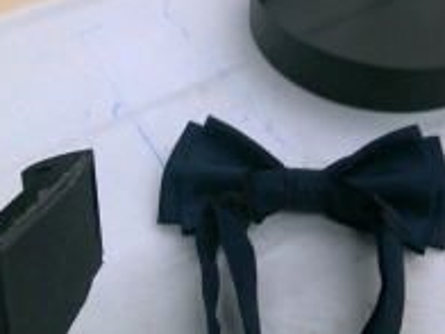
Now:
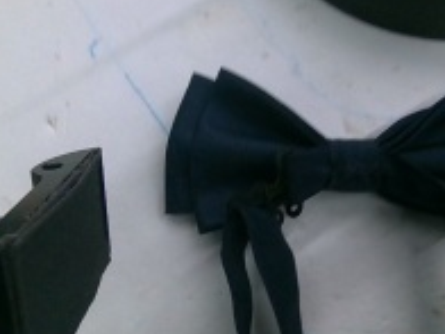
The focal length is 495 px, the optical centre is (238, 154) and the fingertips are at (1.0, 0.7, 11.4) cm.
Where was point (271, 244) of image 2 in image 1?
[237, 239]
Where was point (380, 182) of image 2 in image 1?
[325, 200]
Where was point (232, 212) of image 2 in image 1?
[207, 209]
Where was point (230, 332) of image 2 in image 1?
[200, 313]
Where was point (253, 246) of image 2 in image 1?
[223, 244]
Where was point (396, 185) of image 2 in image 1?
[338, 203]
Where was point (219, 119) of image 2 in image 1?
[204, 151]
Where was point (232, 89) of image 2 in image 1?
[216, 131]
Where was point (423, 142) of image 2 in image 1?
[359, 170]
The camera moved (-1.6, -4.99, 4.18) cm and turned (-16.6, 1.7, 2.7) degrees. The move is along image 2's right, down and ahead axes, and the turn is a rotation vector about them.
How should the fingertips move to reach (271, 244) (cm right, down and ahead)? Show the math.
Match in image 1: (237, 239)
Lens distortion: small
Corrected for the turn = (237, 239) rotated by (16.6, -1.7, -2.7) degrees = (223, 95)
Shift in y = 95 - 244 = -149 px
Pixels from centre = 95 - 154 = -59 px
Depth = (focal length * move down - pixels from centre * move ahead) / shift = (495 * (-4.99) - (-59) * 4.18) / (-149) = (-2470.05 - (-246.62)) / (-149) = -2223.43 / (-149) = 14.9 cm
Right of the camera = (x - centre x) * depth / focal length = (271 - 238) * 14.9 / 495 = 1.0 cm
Down from the camera = (y - centre y) * depth / focal length = (244 - 154) * 14.9 / 495 = 2.7 cm
From the fingertips = (right, down, depth) - fingertips = (1.0, 2.7, 14.9) - (1.0, 0.7, 11.4) = (0.0, 2.0, 3.5) cm
Would the fingertips close on that exact spot? no
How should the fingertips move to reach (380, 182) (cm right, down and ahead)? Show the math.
Match in image 1: (325, 200)
Lens distortion: small
Corrected for the turn = (325, 200) rotated by (16.6, -1.7, -2.7) degrees = (310, 51)
Shift in y = 51 - 182 = -131 px
Pixels from centre = 51 - 154 = -103 px
Depth = (focal length * move down - pixels from centre * move ahead) / shift = (495 * (-4.99) - (-103) * 4.18) / (-131) = (-2470.05 - (-430.54)) / (-131) = -2039.51 / (-131) = 15.6 cm
Right of the camera = (x - centre x) * depth / focal length = (380 - 238) * 15.6 / 495 = 4.5 cm
Down from the camera = (y - centre y) * depth / focal length = (182 - 154) * 15.6 / 495 = 0.9 cm
From the fingertips = (right, down, depth) - fingertips = (4.5, 0.9, 15.6) - (1.0, 0.7, 11.4) = (3.5, 0.2, 4.2) cm
Would the fingertips close on that exact spot? no
